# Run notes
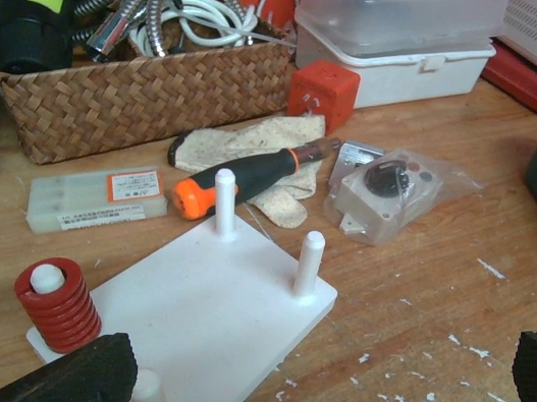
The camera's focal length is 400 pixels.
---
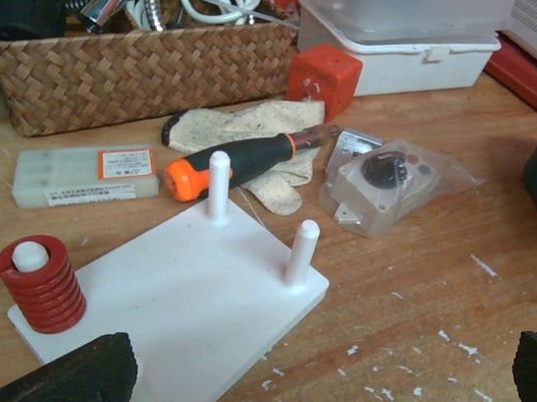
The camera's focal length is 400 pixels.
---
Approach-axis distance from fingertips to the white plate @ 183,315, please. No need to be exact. ~0.12 m.
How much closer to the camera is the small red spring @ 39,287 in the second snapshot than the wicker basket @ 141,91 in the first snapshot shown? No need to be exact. 0.16 m.
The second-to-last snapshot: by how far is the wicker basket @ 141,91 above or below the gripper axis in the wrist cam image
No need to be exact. Up: 0.02 m.
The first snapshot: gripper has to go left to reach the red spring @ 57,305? Yes.
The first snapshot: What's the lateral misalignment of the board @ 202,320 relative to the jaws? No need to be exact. Left: 0.08 m.
